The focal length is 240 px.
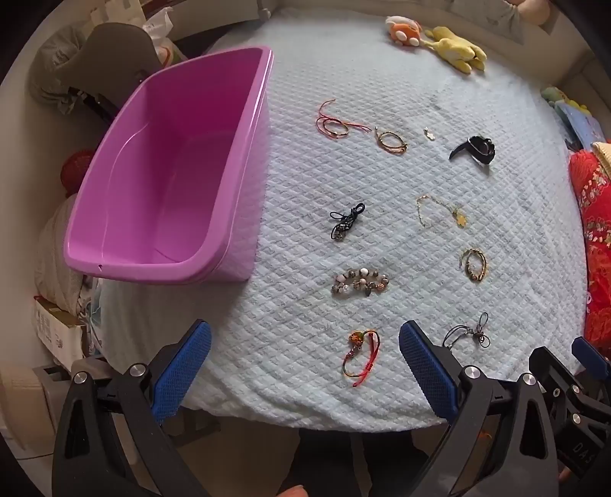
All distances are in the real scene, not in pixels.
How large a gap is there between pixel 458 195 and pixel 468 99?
395 millimetres

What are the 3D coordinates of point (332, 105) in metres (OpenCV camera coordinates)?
(0.058, -0.323, 0.429)

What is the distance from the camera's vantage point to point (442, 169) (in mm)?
376

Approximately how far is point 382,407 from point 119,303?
48.7 centimetres

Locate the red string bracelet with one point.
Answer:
(361, 353)

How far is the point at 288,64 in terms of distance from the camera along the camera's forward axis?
19.05 inches

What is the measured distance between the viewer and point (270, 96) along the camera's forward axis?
44.7 centimetres

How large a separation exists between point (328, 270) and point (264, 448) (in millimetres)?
916

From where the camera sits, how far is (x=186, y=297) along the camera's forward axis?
34.0cm

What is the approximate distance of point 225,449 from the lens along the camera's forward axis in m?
0.732

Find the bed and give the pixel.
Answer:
(496, 237)

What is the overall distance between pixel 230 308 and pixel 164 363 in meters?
0.267

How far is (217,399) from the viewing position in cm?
29.7

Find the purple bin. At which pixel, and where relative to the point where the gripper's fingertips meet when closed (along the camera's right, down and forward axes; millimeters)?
(167, 172), offset (-276, -202, 259)

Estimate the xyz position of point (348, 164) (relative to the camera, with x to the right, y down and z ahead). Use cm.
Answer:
(7.6, -16.2, 38.9)

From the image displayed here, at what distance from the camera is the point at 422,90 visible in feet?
1.455

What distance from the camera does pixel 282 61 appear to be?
19.33 inches

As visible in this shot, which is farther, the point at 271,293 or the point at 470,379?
the point at 271,293

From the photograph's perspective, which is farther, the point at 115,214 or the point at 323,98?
the point at 323,98

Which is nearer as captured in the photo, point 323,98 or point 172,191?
point 172,191
